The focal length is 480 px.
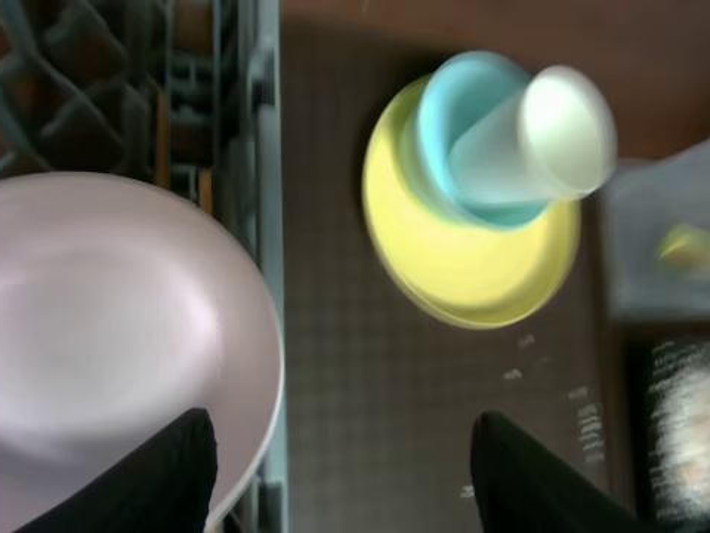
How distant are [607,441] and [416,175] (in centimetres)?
27.7

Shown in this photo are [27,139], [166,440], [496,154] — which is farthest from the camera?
[496,154]

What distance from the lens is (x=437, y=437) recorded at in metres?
0.338

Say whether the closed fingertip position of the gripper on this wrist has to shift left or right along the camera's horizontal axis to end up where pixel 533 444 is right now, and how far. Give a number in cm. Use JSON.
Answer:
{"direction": "right", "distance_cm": 3.3}

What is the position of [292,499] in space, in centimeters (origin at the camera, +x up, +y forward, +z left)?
(-14.2, 29.1, 3.9)

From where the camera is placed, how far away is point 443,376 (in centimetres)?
34.6

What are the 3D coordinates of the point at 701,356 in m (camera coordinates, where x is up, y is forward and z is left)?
(-0.085, 0.464, -0.329)

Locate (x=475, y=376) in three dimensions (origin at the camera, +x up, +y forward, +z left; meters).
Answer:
(-0.081, 0.358, -0.089)

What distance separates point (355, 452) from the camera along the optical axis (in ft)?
1.024

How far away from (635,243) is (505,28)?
22.3 centimetres

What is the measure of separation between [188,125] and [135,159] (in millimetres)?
37

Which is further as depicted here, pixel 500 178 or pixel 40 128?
pixel 500 178

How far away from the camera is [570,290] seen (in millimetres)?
406

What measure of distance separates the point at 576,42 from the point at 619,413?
1.104ft

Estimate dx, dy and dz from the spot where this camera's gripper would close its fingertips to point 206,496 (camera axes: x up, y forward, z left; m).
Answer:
(-0.011, -0.004, 0.024)

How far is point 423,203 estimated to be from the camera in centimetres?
34.6

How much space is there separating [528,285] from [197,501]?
13.04 inches

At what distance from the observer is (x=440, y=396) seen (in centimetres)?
34.3

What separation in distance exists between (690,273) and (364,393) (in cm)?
32.8

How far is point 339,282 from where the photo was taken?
0.322 meters

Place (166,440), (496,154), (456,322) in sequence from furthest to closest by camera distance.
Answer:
(456,322) > (496,154) > (166,440)

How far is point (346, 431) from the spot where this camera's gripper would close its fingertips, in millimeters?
228

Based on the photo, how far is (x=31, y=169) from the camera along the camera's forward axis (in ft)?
0.810

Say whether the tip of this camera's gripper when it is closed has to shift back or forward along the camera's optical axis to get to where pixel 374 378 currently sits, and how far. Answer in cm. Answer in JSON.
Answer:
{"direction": "forward", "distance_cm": 22.9}

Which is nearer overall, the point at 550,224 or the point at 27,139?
the point at 27,139

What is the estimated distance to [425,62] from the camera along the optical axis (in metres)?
0.373

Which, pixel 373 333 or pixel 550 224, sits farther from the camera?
pixel 550 224
